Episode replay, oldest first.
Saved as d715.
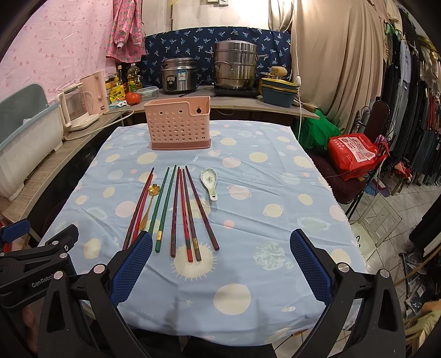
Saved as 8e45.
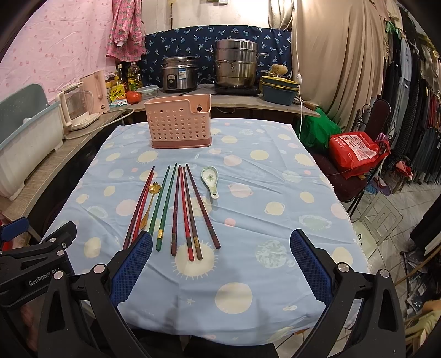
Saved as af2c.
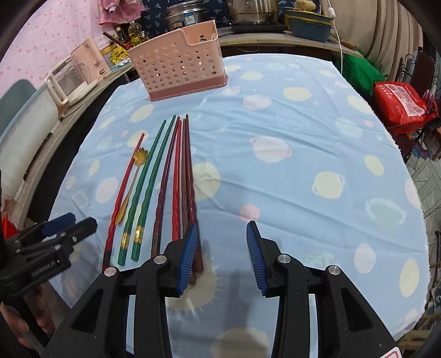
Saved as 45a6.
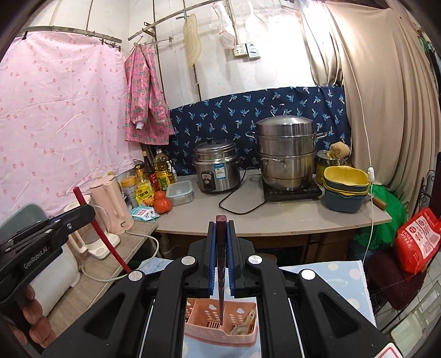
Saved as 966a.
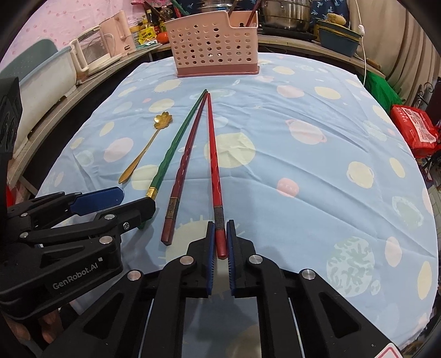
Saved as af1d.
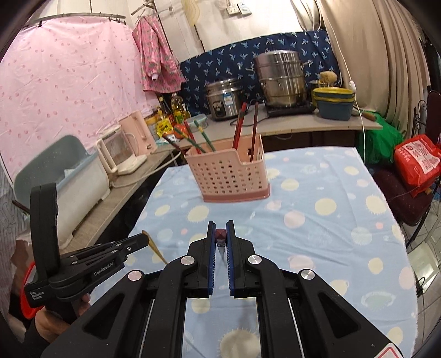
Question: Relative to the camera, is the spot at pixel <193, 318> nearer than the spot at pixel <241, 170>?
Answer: Yes.

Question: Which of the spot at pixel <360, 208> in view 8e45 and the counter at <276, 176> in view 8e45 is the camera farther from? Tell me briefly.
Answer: The spot at pixel <360, 208> in view 8e45 is further away.

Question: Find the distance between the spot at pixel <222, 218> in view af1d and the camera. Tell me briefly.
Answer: I'd say 40.7 centimetres.

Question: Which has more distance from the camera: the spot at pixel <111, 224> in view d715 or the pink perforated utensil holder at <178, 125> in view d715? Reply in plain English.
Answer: Farther: the pink perforated utensil holder at <178, 125> in view d715

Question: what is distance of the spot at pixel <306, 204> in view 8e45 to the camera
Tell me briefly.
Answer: The depth is 32.3 centimetres.

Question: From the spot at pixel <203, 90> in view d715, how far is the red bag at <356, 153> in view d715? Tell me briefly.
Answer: Approximately 110.5 centimetres.

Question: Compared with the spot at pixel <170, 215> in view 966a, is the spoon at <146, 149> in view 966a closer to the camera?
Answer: No.

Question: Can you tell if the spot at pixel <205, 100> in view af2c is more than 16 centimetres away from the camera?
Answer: Yes.

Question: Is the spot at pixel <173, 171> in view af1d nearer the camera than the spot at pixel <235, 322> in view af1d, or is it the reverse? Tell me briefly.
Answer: Closer: the spot at pixel <235, 322> in view af1d

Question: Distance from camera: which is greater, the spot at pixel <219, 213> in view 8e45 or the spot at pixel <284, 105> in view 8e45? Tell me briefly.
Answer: That would be the spot at pixel <284, 105> in view 8e45.

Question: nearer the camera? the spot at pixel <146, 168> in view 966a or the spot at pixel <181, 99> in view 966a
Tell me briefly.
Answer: Should be the spot at pixel <146, 168> in view 966a.

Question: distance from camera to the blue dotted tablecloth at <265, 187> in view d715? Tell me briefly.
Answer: Close to 36.7 centimetres.

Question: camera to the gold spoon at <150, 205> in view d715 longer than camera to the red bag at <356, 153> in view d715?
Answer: No.

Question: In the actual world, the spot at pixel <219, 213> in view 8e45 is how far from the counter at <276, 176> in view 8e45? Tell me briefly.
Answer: About 17.0 centimetres, straight-line.

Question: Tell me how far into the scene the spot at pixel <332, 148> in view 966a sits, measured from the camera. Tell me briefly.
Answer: Roughly 15.9 centimetres from the viewpoint.

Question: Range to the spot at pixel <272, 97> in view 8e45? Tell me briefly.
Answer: 83.0 centimetres.

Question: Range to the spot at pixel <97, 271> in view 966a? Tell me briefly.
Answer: Somewhere near 6.1 centimetres.

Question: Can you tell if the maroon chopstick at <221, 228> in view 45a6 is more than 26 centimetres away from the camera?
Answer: No.

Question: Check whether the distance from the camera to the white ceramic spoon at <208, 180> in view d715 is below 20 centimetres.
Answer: No.

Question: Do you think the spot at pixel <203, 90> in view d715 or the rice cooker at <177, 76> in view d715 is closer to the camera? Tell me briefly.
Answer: The rice cooker at <177, 76> in view d715 is closest.

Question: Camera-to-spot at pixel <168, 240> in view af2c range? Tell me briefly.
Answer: 16.1 centimetres.

